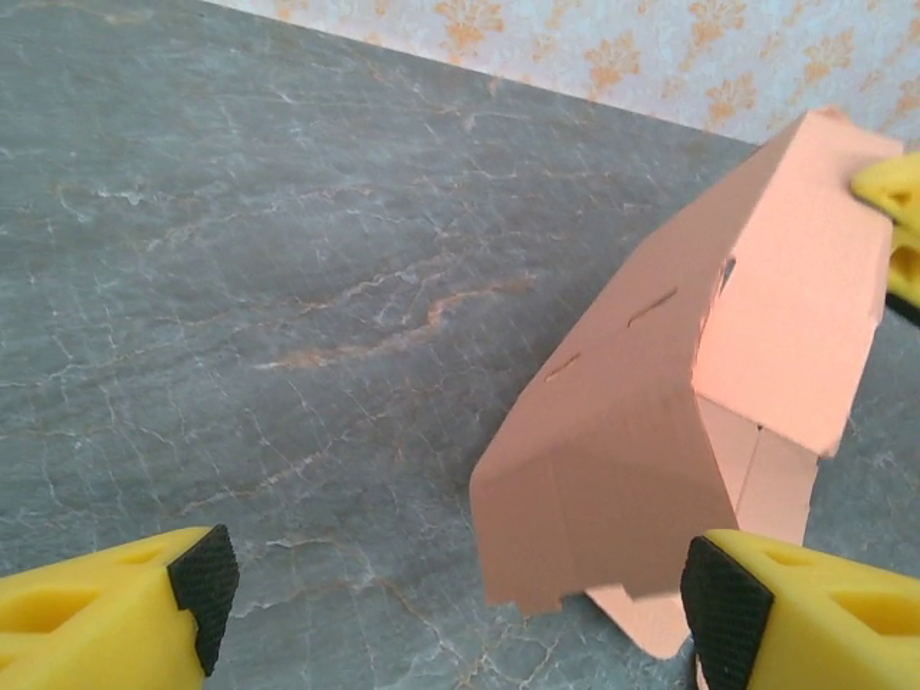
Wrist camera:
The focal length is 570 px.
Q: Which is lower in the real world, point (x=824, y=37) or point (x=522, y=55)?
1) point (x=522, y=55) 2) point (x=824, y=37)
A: 1
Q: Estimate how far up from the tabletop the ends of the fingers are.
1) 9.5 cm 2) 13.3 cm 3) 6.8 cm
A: 2
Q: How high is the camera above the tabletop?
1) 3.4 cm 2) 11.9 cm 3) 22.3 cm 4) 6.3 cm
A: 3
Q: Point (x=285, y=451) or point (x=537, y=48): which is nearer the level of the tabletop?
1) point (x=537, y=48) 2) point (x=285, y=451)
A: 2
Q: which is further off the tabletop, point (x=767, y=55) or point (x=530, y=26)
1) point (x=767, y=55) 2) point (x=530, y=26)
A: 1
